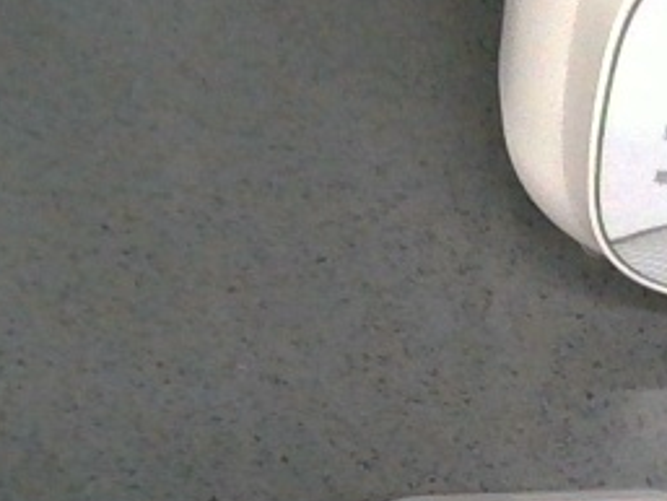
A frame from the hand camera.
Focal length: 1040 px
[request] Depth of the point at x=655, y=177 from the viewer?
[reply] 32cm.
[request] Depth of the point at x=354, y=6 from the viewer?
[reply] 56cm.
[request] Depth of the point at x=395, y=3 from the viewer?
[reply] 56cm.
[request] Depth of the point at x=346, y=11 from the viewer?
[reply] 55cm.
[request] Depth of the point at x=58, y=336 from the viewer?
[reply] 39cm.
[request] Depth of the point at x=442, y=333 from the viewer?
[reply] 37cm.
